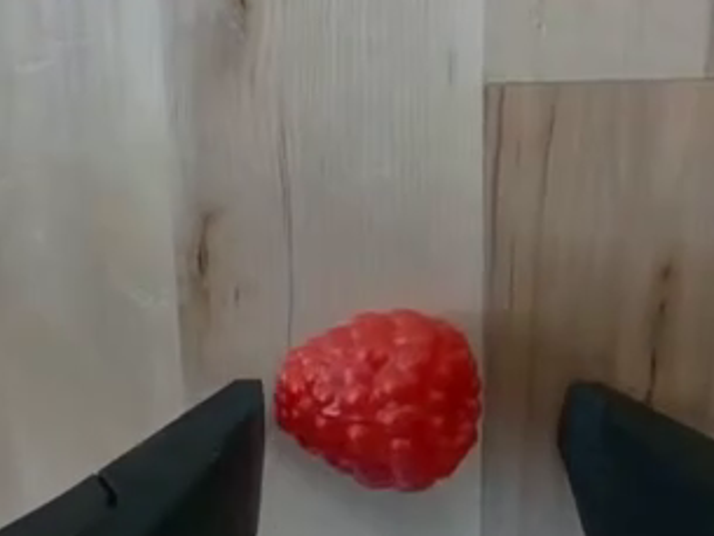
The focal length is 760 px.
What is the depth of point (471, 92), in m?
0.102
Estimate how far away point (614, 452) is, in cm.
9.0
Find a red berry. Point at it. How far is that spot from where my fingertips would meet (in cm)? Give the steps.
Where the fingertips would meet: pixel (431, 420), depth ≈ 11.0 cm
Red berry: pixel (380, 382), depth ≈ 9.8 cm
Ahead = object depth - fingertip depth = 9.8 - 11.0 = -1.2 cm
Right of the fingertips ≈ -0.8 cm
Down from the fingertips ≈ -0.7 cm
Total distance = √(ahead² + right² + down²) = √((-1.2)² + (-0.8)² + (-0.7)²) = 1.6 cm
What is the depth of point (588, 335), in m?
0.106
